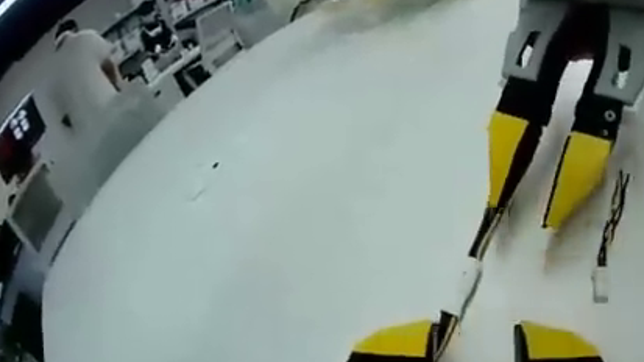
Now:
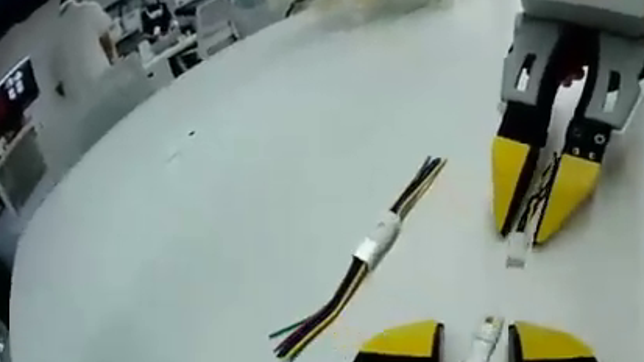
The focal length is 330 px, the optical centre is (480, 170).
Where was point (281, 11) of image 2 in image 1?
[285, 15]
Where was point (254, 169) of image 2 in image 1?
[296, 194]
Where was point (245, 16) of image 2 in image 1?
[247, 22]
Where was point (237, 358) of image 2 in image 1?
out of view
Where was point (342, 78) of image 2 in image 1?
[370, 85]
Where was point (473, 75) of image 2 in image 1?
hidden
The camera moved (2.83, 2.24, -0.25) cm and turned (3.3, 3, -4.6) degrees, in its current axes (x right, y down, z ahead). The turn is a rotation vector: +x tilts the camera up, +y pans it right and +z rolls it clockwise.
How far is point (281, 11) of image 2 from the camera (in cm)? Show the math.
In image 1: (285, 15)
Lens distortion: too large to triangulate
Estimated depth ≈ 119.6 cm
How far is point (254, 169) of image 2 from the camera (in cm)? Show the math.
In image 1: (296, 194)
Lens distortion: too large to triangulate
Estimated depth ≈ 24.0 cm
